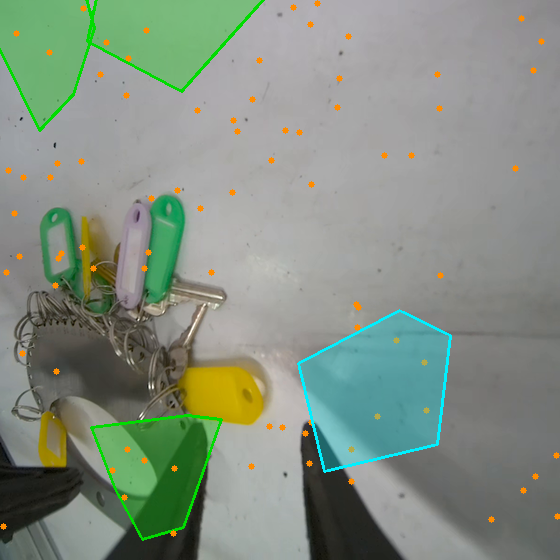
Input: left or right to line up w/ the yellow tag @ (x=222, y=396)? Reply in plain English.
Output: The side of the gripper that the yellow tag @ (x=222, y=396) is on is the left.
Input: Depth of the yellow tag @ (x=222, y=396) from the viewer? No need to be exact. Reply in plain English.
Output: The camera's distance to the yellow tag @ (x=222, y=396) comes out to 5 in.
